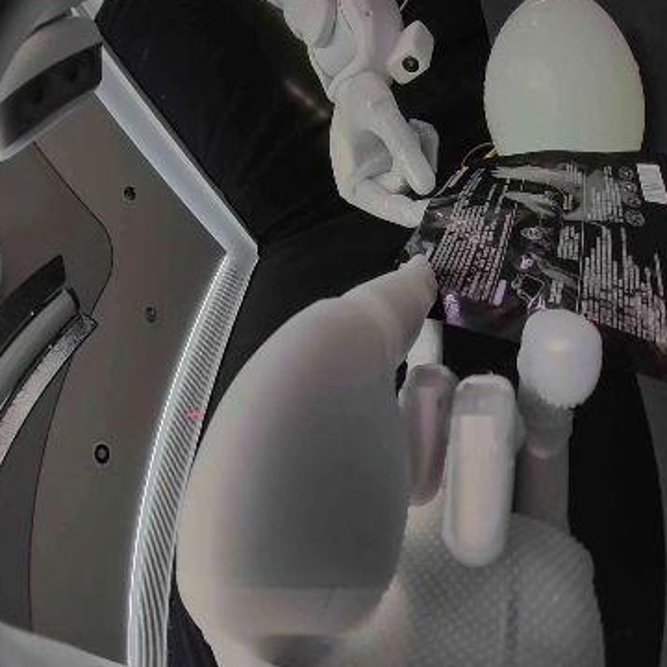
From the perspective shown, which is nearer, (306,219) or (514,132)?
(514,132)

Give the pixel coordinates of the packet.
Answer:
(566,249)

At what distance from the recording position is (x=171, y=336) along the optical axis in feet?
4.234

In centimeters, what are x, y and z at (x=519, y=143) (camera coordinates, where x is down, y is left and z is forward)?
(-13.3, -14.7, 15.1)

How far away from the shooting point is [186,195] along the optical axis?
4.603 feet

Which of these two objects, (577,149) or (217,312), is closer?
(577,149)

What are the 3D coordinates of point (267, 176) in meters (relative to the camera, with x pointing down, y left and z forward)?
(-0.780, 0.429, 1.472)

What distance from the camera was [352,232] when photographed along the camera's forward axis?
1232 mm

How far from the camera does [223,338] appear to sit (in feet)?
4.999

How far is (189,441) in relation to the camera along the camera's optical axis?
1262mm

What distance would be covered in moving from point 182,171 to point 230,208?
40.3cm

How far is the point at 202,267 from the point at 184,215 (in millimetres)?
290

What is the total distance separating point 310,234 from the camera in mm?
1492

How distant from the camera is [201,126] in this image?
1.291m

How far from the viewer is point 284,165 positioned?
4.581 feet

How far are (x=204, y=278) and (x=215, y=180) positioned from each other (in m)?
0.574

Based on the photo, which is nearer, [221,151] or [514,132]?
[514,132]

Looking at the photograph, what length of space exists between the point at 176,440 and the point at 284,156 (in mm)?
1390
